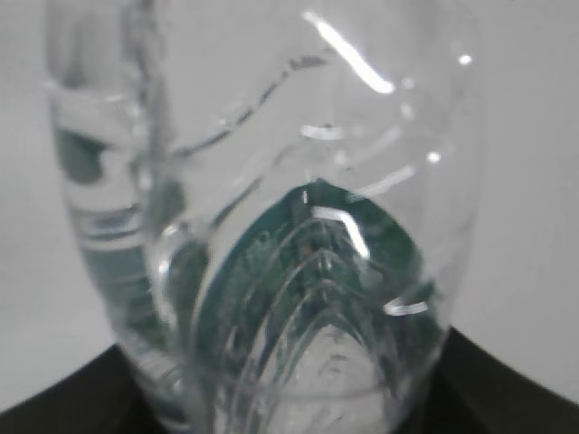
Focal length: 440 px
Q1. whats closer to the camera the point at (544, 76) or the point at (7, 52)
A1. the point at (7, 52)

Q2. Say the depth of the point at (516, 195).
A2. 28.6 cm

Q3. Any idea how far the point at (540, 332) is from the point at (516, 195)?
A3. 8.8 cm

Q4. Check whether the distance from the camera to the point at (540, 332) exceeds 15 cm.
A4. yep

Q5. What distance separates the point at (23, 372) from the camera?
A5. 25.4 cm

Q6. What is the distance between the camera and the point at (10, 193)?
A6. 23.5 cm

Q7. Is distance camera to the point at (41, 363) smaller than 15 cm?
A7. nope

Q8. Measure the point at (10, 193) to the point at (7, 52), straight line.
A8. 7.2 cm

